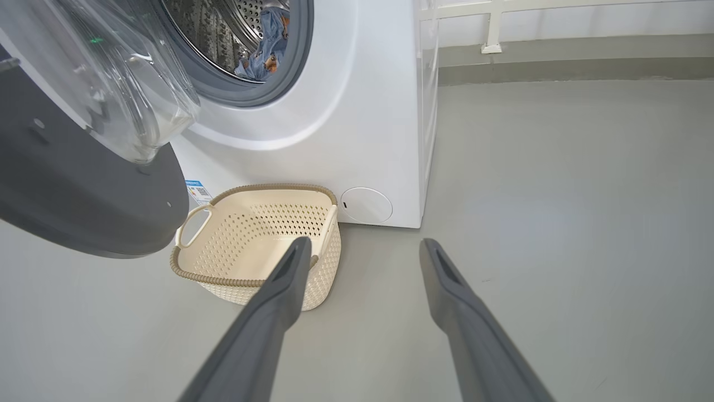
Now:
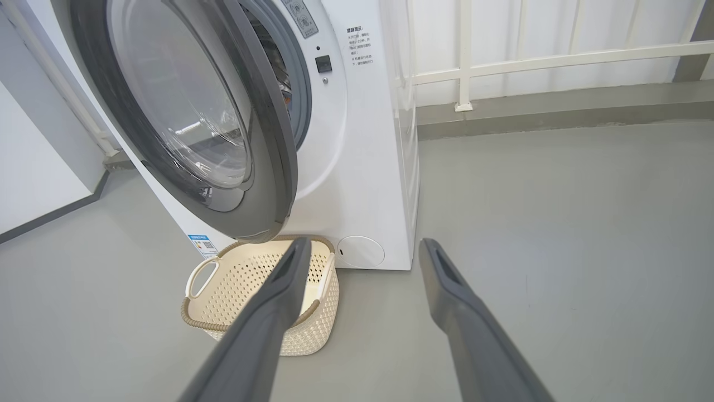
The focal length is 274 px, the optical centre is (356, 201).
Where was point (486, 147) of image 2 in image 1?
[512, 97]
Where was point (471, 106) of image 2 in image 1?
[499, 48]
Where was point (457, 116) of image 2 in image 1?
[483, 59]
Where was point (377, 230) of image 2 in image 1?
[385, 183]
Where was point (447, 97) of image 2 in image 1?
[473, 38]
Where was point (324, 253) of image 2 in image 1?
[326, 205]
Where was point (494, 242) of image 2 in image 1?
[513, 202]
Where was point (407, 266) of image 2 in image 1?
[416, 223]
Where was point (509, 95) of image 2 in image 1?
[543, 38]
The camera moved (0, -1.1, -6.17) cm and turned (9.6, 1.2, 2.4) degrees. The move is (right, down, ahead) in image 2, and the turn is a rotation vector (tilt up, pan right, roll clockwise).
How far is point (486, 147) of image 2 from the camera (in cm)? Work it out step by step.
Same point in image 1: (512, 97)
Lens distortion: small
Corrected for the turn = (512, 97) rotated by (-9.6, -1.2, -2.4) degrees = (494, 142)
Disparity in x = 494 - 486 = 8 px, too small to triangulate
Depth by eye ≈ 103.0 cm
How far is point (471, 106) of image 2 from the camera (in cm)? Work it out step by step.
Same point in image 1: (499, 48)
Lens distortion: small
Corrected for the turn = (499, 48) rotated by (-9.6, -1.2, -2.4) degrees = (476, 100)
Disparity in y = 100 - 106 = -6 px, too small to triangulate
Depth by eye ≈ 114.1 cm
